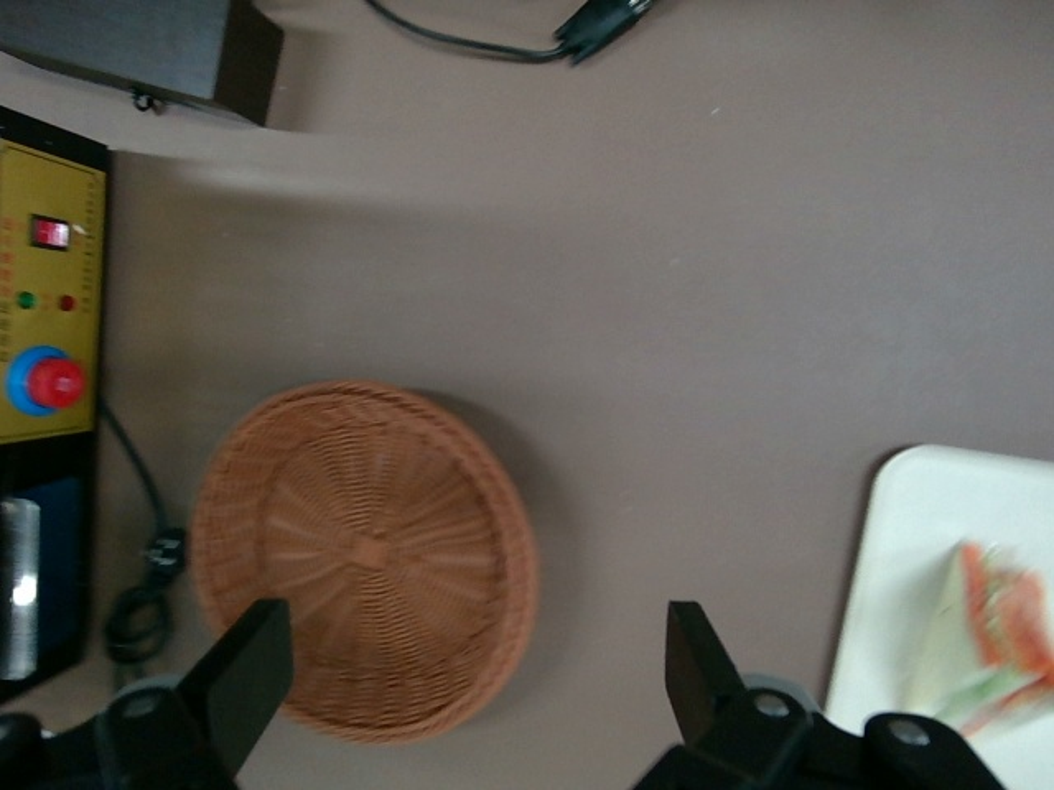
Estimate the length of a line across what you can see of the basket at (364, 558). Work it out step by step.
Physical size ≈ 29.0 cm
Edge pixels: (243, 420), (493, 697)
Apparent size = sqrt((493 - 243)^2 + (697 - 420)^2) = 373 px
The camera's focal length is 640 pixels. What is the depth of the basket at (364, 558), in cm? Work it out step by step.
Depth = focal length * physical size / apparent size = 640 * 29.0 / 373 = 49.8 cm
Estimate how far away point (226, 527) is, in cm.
53.6
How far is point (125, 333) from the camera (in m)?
0.579
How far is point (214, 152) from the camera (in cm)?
54.7
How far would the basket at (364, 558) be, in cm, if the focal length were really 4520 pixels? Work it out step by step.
Depth = focal length * physical size / apparent size = 4520 * 29.0 / 373 = 351.4 cm
